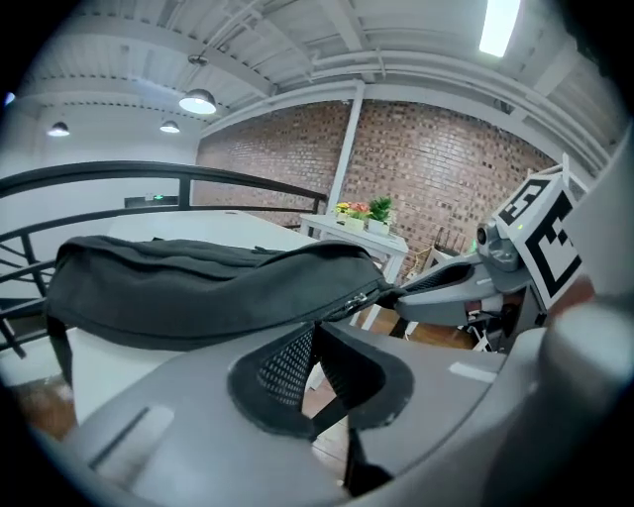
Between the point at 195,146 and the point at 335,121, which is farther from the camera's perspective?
the point at 195,146

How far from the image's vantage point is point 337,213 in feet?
4.128

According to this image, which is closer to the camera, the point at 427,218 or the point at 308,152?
the point at 427,218

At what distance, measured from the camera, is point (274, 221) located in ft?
8.091

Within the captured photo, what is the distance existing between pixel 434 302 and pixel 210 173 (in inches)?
41.33

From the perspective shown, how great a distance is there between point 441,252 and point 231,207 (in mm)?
1784

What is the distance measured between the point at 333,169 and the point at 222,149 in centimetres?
336.3

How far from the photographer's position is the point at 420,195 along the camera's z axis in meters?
1.364

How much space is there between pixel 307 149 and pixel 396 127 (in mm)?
1232

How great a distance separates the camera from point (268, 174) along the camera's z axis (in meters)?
2.392

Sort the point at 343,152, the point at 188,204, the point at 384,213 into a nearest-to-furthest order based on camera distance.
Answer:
1. the point at 188,204
2. the point at 384,213
3. the point at 343,152

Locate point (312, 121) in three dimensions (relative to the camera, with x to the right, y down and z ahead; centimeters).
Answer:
(-4.3, -192.6, 180.2)

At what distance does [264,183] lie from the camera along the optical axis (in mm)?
1076

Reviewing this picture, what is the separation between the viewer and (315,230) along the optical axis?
192.9 centimetres

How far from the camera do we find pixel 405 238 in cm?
152.9

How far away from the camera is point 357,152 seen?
160.9 cm

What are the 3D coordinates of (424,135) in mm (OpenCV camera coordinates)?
(1205, -1283, 1179)

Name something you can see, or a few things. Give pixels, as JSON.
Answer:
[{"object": "zip slider", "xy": [364, 298]}]
